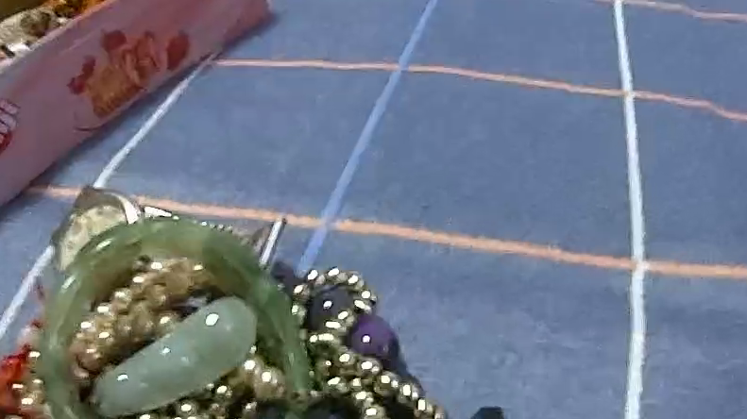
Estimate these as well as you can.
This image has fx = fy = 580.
Input: For this image, determine the depth of the jade pendant.
Output: 11.6 centimeters
Input: How wide do my fingers need to spread to hold the jade pendant?
Output: 1.3 centimeters
